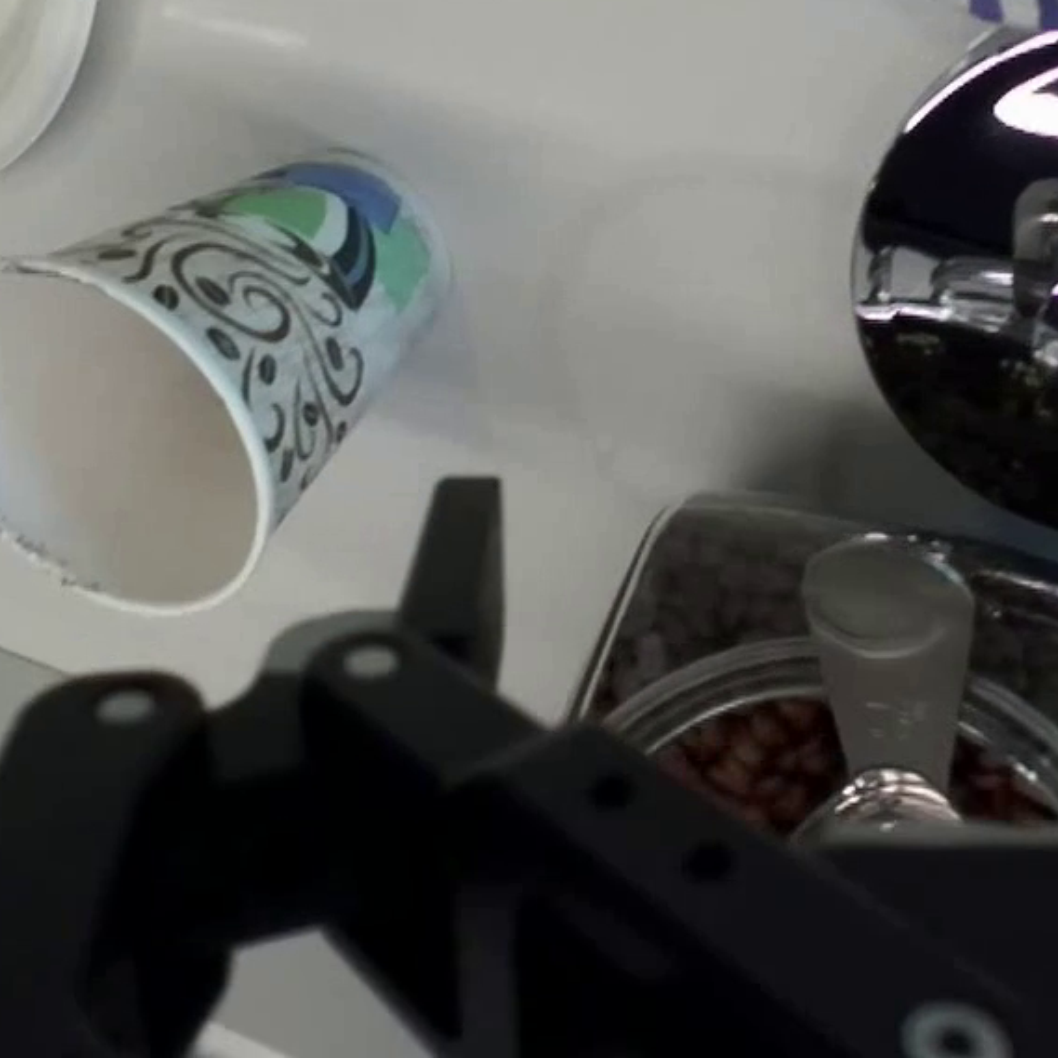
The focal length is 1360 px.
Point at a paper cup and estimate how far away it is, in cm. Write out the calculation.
Position in the image: (114, 432)
Edges: (17, 546), (291, 166)
Apparent size = √((291 − 17)² + (546 − 166)²) = 468 px
True size ≈ 11.2 cm
Distance = focal length × true size ÷ apparent size = 1360 × 11.2 ÷ 468 = 32.5 cm
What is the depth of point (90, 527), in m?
0.320
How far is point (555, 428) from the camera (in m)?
0.387
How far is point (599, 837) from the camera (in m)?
0.086
